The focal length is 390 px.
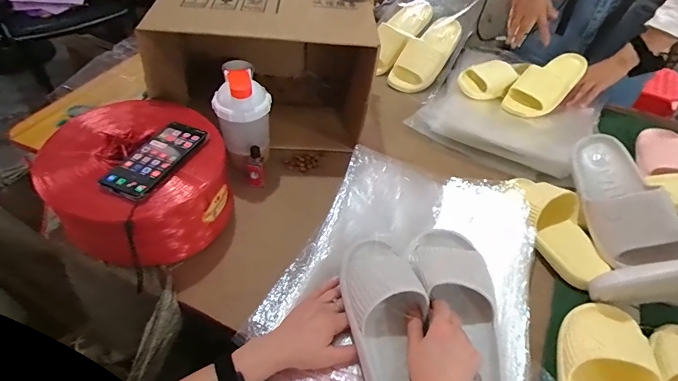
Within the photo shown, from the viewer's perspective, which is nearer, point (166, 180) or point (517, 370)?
point (517, 370)

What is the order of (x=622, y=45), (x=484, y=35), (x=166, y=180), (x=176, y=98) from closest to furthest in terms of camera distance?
(x=166, y=180)
(x=176, y=98)
(x=622, y=45)
(x=484, y=35)

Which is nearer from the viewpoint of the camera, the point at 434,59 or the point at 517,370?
the point at 517,370

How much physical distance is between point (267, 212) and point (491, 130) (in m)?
0.544

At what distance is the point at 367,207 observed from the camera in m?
0.674

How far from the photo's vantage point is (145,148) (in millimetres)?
597

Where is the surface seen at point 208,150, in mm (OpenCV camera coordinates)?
(-207, -64, 623)

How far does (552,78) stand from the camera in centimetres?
95.9

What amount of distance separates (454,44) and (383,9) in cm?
23.6

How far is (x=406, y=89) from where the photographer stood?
1.054m

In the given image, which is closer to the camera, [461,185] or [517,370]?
[517,370]

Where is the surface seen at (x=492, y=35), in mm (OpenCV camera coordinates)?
(463, -468, 1180)

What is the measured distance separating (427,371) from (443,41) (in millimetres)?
868

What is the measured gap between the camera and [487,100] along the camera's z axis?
37.69 inches

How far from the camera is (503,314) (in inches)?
22.08

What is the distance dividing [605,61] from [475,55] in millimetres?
317

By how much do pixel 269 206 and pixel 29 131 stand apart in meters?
0.576

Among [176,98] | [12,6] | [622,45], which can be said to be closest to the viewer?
[176,98]

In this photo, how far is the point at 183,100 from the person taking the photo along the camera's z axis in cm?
83.4

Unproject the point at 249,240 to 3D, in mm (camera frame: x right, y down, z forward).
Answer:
(-153, 85, 669)

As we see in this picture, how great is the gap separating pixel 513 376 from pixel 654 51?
0.883 m

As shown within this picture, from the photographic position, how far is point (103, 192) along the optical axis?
1.773 feet

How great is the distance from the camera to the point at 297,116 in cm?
86.6
